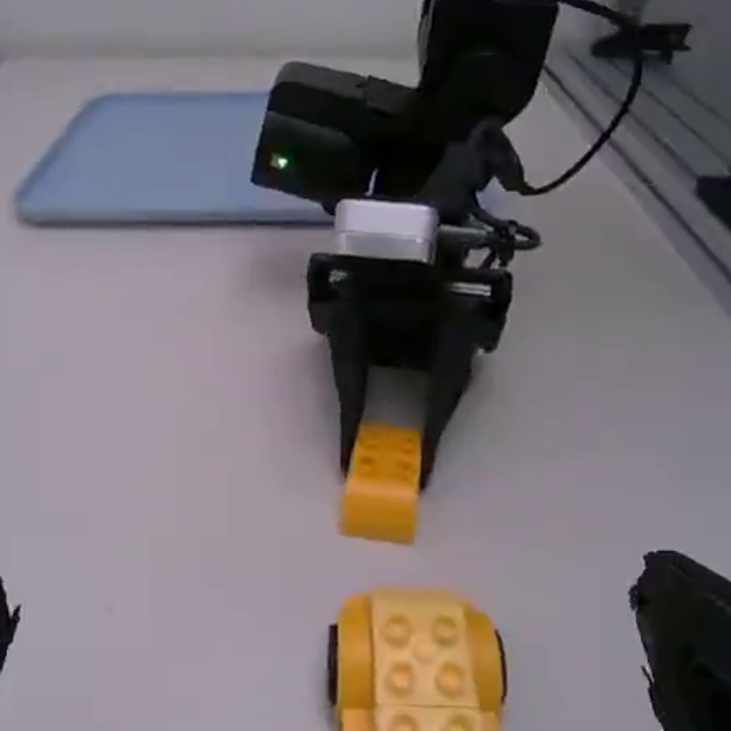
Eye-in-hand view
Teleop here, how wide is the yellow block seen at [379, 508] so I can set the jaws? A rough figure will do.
I'd say 3 centimetres.
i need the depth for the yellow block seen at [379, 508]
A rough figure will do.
Somewhere near 28 centimetres.
